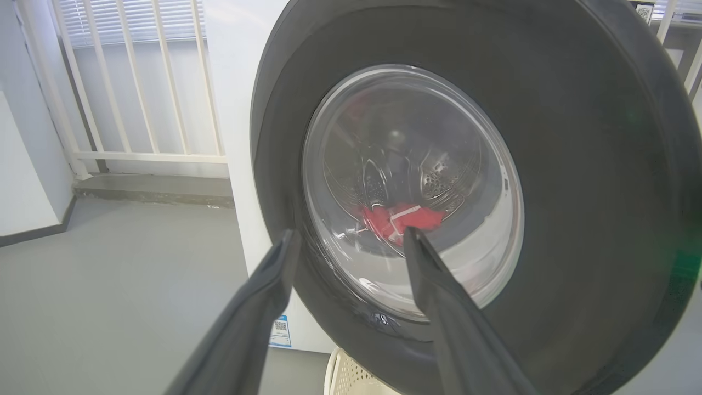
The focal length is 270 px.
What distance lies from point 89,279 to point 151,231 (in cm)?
35.4

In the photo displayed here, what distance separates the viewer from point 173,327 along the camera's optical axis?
74.3 centimetres

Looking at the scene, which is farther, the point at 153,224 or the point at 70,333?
the point at 153,224

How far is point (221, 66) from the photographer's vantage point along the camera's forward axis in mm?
391

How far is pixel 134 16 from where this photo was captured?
1.134m

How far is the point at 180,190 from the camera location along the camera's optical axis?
148.7cm

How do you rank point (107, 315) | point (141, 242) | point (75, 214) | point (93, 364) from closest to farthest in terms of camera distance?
1. point (93, 364)
2. point (107, 315)
3. point (141, 242)
4. point (75, 214)

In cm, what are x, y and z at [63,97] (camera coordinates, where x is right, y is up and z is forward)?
(-154.2, 61.1, 134.0)

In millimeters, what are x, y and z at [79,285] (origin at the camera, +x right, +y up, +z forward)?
(-946, -258, 889)

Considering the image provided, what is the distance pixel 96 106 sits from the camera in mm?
1355

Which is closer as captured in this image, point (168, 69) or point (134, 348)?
point (134, 348)

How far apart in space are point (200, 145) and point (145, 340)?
40.72 inches

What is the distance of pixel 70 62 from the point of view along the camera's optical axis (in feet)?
4.055

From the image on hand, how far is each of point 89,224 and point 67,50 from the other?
86.6 centimetres

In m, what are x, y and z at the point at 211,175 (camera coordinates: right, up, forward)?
(-0.827, 0.212, 1.582)

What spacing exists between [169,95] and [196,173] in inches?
17.91

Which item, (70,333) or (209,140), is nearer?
(70,333)

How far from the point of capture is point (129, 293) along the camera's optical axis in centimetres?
86.5

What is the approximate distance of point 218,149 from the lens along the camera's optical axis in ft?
4.543

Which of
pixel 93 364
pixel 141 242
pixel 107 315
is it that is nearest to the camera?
pixel 93 364

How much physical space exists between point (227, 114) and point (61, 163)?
1.732 m

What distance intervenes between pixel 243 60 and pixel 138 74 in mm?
1306

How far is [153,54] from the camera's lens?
3.954 ft
